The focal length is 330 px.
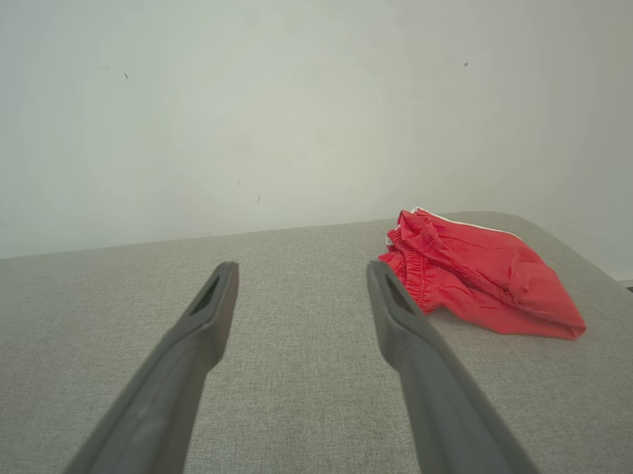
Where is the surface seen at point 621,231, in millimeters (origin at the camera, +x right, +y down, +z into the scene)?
(635, -12, 659)

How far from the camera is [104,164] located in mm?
578

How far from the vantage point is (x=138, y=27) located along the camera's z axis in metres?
0.484

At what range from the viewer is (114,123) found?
0.546 m

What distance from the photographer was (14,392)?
9.75 inches

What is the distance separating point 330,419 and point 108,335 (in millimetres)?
219

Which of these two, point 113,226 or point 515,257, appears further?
point 113,226

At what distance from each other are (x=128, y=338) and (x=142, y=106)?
416 mm

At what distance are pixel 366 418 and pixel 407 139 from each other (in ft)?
1.559

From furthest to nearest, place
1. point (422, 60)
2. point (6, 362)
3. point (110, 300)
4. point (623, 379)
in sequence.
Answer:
point (422, 60)
point (110, 300)
point (6, 362)
point (623, 379)

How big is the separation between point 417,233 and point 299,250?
0.149 m

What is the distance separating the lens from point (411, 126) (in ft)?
1.830

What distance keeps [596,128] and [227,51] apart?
65.0cm

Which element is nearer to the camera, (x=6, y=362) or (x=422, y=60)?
(x=6, y=362)

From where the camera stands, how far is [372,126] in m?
0.556

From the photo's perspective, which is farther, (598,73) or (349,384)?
(598,73)

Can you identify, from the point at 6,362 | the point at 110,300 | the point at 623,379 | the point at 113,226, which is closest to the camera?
the point at 623,379

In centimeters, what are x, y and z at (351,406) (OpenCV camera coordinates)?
(2.4, 11.8, 22.3)

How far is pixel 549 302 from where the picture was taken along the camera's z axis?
10.02 inches

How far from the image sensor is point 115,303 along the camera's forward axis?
0.336 m

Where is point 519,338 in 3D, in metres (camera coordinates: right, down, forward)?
(0.167, 0.084, 0.266)

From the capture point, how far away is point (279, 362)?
25.7 centimetres

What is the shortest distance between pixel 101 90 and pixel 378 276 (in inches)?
24.50
